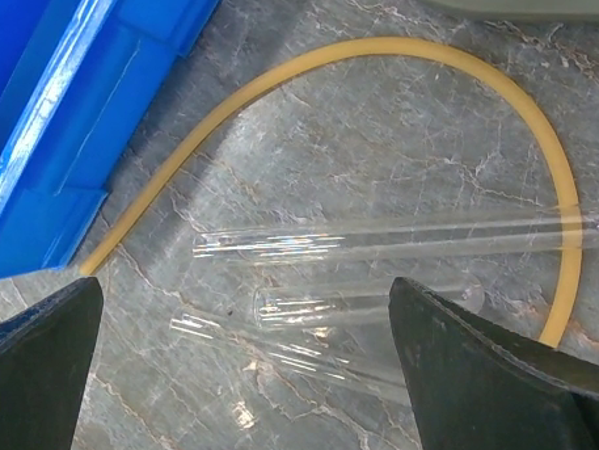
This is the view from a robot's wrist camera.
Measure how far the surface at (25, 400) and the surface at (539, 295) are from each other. 20.7 cm
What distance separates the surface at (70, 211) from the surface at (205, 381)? 11.0 cm
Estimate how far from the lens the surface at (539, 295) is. 23.1 cm
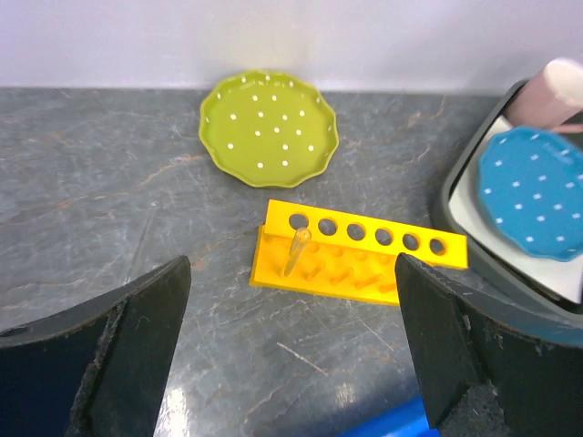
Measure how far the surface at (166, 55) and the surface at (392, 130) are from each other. 34.7 cm
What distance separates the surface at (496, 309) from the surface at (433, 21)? 52.5 cm
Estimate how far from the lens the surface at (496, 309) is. 8.9 cm
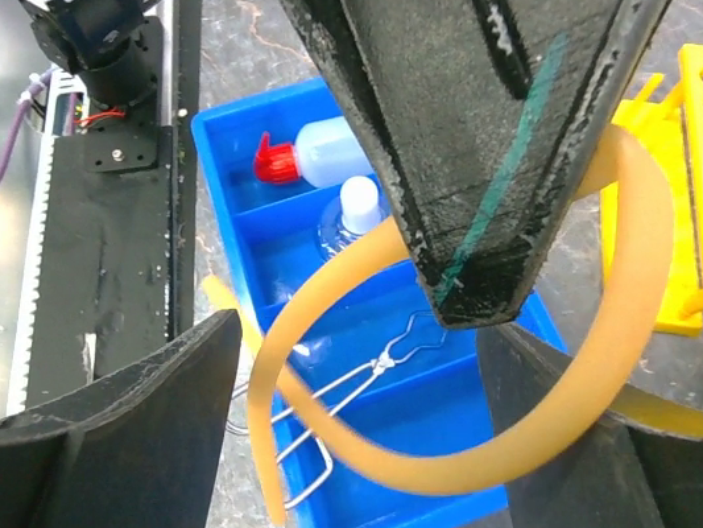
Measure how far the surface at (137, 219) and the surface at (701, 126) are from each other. 48.5 cm
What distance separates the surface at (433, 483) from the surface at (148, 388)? 5.3 cm
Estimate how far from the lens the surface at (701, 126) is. 39.2 cm
